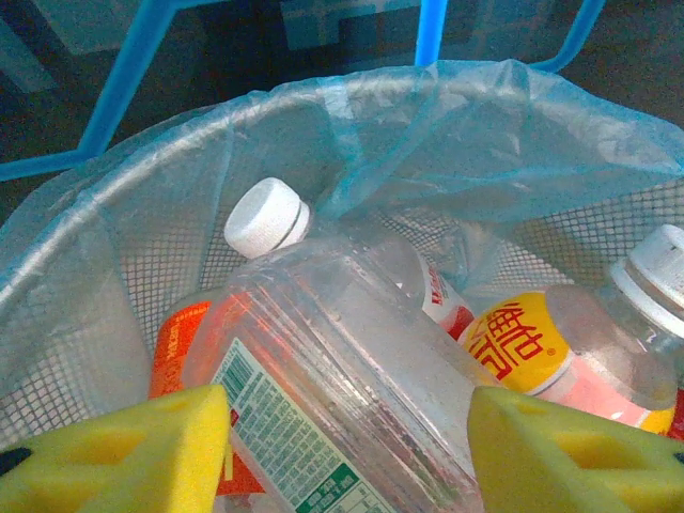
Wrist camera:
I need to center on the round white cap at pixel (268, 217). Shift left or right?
The round white cap at pixel (268, 217) lies to the gripper's left.

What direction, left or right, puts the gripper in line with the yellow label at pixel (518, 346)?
In the photo, the yellow label at pixel (518, 346) is found to the right of the gripper.

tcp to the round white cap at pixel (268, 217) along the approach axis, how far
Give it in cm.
Counting only the direction the gripper points, the round white cap at pixel (268, 217) is ahead of the jaw tips by 7.6 cm.

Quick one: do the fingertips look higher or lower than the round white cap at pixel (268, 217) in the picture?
The fingertips are lower in the picture.

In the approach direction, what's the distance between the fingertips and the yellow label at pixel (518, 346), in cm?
The along-axis distance from the fingertips to the yellow label at pixel (518, 346) works out to 3.5 cm.

